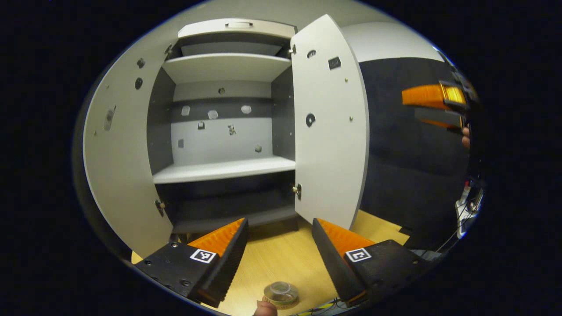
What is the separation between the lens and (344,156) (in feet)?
0.88

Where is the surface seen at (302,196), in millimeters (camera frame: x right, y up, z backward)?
(70, -132, -433)

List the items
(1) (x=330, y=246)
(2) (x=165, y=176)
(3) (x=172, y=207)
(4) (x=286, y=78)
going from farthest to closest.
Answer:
(4) (x=286, y=78)
(3) (x=172, y=207)
(2) (x=165, y=176)
(1) (x=330, y=246)

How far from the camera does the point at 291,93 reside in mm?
448

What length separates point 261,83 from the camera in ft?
2.03

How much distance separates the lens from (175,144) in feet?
1.62

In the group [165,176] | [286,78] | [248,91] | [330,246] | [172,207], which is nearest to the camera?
[330,246]

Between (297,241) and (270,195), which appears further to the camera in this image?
(270,195)

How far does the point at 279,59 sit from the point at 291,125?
297 millimetres

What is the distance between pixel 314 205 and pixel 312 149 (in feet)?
0.59

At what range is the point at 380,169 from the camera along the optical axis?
81.4 centimetres

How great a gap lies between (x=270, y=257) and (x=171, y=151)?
2.023ft

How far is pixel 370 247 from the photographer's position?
6.2cm

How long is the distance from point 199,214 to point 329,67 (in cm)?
66.2

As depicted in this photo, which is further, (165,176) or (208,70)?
(208,70)

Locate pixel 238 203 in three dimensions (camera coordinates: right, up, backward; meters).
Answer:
(-0.171, -0.202, -0.535)

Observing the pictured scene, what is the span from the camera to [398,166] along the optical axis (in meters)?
0.80

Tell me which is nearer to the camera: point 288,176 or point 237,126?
point 288,176

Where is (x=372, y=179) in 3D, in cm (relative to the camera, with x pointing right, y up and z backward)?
(67.3, -15.5, -85.8)

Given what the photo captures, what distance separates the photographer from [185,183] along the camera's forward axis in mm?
528

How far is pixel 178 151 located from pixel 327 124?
605 millimetres

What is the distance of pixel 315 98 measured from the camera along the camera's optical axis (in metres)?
0.32

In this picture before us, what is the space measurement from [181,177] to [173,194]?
0.685 feet
